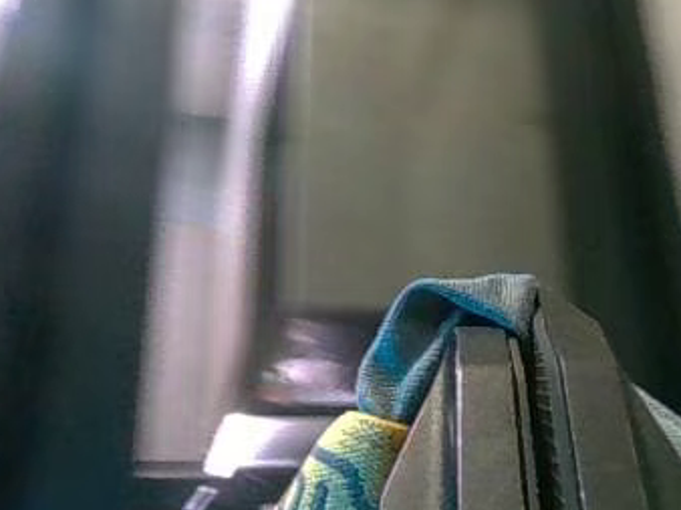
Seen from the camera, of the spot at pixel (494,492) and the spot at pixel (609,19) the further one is the spot at pixel (609,19).
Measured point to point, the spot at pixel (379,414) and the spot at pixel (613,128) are 784 mm apart.
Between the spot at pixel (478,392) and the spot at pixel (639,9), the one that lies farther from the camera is the spot at pixel (639,9).
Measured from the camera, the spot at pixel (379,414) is 106 mm away.
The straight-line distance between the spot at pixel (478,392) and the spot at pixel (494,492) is 13 mm.
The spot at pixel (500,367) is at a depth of 86 mm.
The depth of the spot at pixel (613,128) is 822 mm.
